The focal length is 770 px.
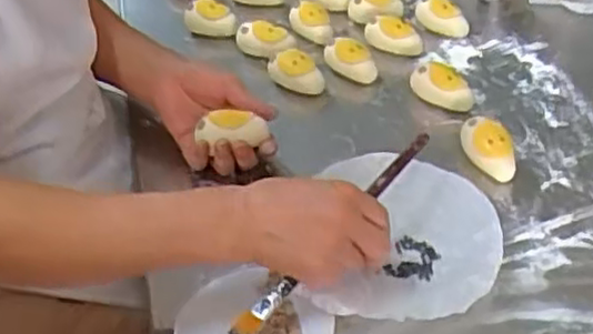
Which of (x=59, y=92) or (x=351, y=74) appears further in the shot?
(x=351, y=74)

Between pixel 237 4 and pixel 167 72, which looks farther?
pixel 237 4

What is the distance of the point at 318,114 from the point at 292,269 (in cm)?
28.4

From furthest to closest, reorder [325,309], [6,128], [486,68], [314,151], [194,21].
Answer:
[194,21], [486,68], [314,151], [6,128], [325,309]

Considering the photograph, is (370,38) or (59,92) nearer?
(59,92)

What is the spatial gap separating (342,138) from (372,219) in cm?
20.0

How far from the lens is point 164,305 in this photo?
634 mm

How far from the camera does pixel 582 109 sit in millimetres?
770

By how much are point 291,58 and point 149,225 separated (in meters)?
0.336

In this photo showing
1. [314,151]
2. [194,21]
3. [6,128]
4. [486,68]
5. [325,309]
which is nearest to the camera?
[325,309]

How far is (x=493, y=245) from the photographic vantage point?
0.603 m

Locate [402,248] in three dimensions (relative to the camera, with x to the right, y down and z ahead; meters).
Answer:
(0.090, 0.068, 0.643)

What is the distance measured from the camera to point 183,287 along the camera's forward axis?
0.632 meters

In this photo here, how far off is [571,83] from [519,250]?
264 mm

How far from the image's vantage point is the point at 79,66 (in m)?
0.676

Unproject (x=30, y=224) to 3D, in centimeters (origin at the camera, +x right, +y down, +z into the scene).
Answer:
(-17.1, 3.7, 51.3)

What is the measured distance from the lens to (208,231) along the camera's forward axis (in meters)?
0.554

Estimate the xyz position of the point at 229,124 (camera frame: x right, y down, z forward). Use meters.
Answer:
(-0.060, -0.039, 0.712)

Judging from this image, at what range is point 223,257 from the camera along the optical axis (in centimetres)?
56.0

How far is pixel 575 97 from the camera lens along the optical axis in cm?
79.0

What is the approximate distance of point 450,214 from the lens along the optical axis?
64.6 centimetres

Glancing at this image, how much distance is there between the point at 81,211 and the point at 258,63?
0.389 meters

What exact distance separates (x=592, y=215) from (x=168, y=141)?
41.2cm
